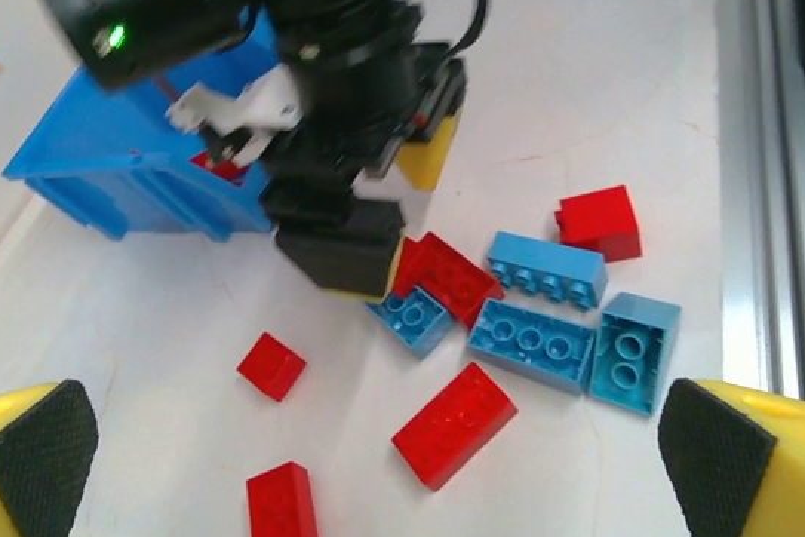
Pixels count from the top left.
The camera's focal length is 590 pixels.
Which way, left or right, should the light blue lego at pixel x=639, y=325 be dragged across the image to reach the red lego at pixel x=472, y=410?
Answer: Left
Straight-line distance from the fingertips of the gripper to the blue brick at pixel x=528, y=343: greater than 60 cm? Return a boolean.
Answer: False
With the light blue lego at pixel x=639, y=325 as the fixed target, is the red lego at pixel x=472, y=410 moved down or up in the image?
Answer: Up
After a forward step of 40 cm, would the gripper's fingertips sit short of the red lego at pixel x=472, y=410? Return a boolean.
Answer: False
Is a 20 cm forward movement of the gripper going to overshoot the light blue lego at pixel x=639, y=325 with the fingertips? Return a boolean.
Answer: True
